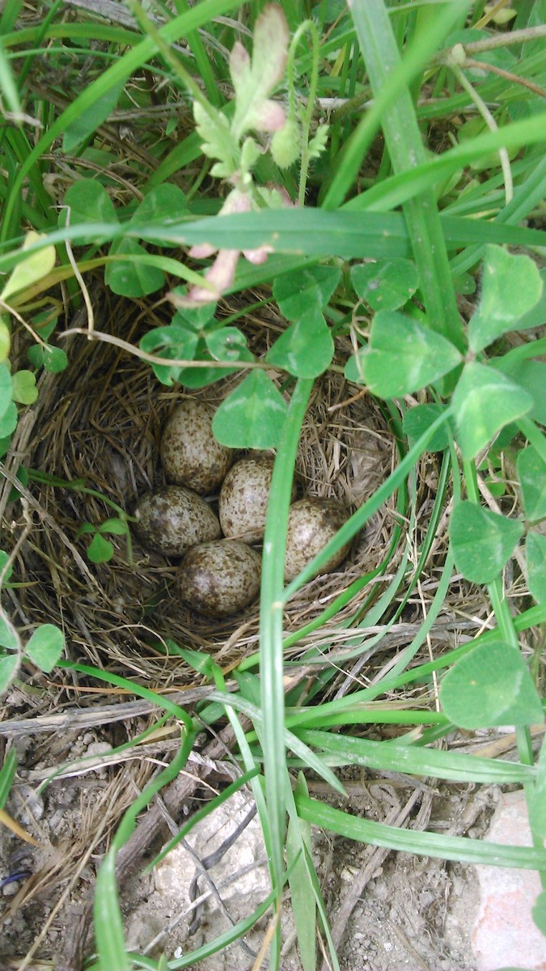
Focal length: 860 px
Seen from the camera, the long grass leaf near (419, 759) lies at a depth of 0.199 metres.
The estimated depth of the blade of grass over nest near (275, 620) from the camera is 0.167 metres.
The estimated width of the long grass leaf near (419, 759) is 0.006 metres.
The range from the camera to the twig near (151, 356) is 0.184 metres.
